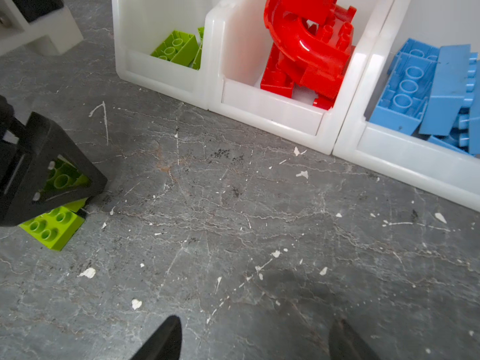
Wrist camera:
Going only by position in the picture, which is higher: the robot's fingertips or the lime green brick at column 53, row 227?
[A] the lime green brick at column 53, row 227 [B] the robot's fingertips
[A]
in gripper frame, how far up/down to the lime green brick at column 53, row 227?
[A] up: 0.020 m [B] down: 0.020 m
[B]
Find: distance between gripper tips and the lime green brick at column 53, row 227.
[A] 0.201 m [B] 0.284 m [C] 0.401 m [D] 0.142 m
[A]
